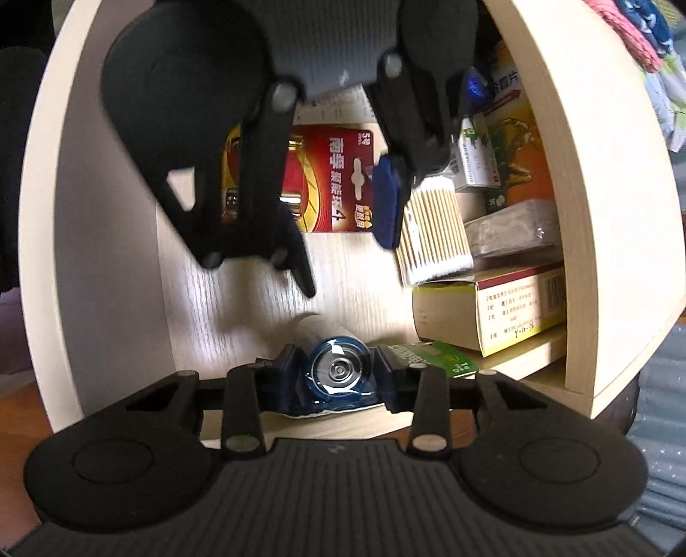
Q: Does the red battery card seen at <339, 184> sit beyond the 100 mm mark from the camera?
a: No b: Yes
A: b
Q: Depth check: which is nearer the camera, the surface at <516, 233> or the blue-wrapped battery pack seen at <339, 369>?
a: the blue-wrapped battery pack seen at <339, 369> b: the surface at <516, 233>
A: a
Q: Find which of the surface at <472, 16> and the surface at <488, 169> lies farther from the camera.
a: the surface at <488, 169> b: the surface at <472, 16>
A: a
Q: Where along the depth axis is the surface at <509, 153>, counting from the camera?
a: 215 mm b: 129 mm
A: a
